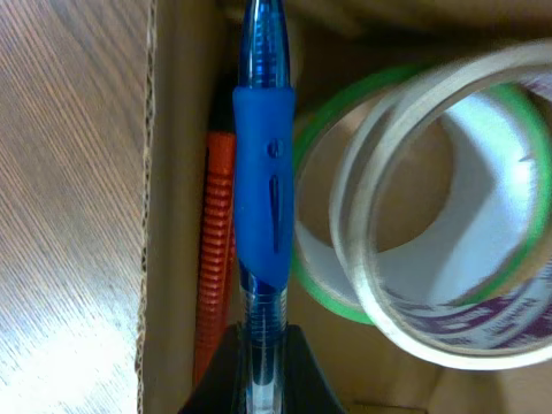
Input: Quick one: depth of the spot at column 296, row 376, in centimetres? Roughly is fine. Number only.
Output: 7
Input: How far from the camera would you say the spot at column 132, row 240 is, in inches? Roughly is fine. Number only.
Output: 7
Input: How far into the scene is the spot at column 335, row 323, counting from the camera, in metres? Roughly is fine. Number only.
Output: 0.19
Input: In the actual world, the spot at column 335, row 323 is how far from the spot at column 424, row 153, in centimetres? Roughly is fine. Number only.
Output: 10
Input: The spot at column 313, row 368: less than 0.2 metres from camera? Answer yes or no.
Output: Yes.
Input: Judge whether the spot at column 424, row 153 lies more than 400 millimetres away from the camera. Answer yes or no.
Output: No.
